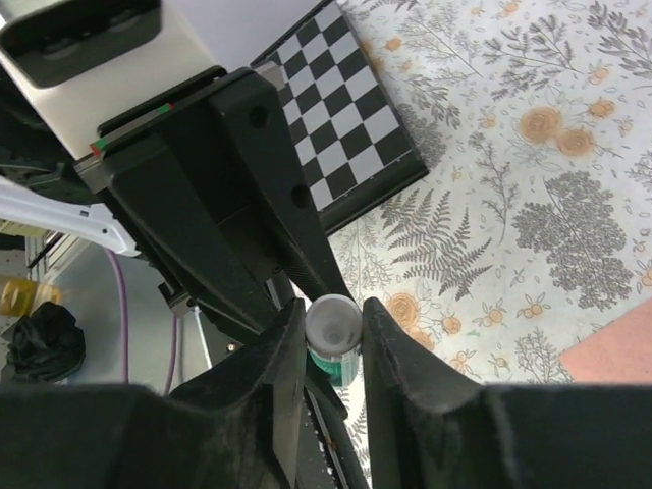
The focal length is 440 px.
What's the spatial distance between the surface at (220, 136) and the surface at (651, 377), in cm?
roughly 37.1 cm
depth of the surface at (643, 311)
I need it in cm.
roughly 35.0 cm
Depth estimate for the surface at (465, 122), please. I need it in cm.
roughly 48.8 cm
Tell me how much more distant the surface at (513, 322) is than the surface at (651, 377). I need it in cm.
roughly 6.9 cm
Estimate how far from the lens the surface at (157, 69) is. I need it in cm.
roughly 14.9 cm
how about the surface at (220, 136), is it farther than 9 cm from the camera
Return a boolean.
true
